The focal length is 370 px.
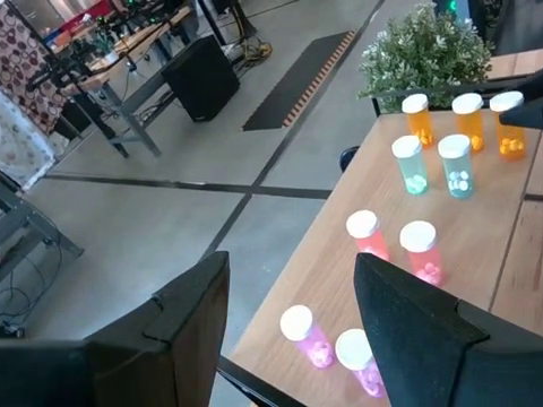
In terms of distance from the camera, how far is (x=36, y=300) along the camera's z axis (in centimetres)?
257.3

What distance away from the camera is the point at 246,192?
2.411 meters

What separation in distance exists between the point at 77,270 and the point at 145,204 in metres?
0.691

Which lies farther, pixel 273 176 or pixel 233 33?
pixel 233 33

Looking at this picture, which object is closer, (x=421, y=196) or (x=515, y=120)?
(x=515, y=120)

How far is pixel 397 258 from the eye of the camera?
35.3 centimetres

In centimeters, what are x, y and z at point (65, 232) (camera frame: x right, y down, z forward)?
(-182.0, 25.4, 318.0)

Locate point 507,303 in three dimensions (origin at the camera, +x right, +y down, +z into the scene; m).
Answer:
(0.272, 0.115, 0.422)

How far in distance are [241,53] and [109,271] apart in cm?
289.1

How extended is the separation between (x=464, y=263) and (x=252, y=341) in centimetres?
20.7

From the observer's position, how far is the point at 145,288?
214.8 centimetres

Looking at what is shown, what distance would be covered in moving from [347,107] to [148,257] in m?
1.701

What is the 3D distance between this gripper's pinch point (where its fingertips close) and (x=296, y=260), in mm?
298

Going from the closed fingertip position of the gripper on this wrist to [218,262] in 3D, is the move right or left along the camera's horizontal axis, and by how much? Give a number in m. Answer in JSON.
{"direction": "left", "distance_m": 0.022}

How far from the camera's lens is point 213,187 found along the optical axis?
2.634 m

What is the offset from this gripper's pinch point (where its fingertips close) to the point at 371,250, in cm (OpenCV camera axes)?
(8.3, 2.3, 22.7)

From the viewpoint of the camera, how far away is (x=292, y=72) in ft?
11.334

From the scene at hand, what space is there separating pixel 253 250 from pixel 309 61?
2.232 metres

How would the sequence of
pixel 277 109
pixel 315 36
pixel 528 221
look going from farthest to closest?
pixel 315 36
pixel 277 109
pixel 528 221

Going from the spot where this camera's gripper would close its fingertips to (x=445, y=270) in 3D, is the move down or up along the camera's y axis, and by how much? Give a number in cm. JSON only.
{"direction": "down", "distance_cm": 3.9}

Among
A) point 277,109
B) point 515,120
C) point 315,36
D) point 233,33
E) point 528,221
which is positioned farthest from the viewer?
point 233,33

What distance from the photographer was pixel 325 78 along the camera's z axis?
3.080 meters

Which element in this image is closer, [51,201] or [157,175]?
[157,175]

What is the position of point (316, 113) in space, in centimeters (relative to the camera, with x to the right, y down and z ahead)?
(33.0, -66.8, 273.5)

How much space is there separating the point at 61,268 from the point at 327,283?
2928 mm

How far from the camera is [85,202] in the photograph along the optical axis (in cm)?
344.3

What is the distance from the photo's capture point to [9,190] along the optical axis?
7.990ft
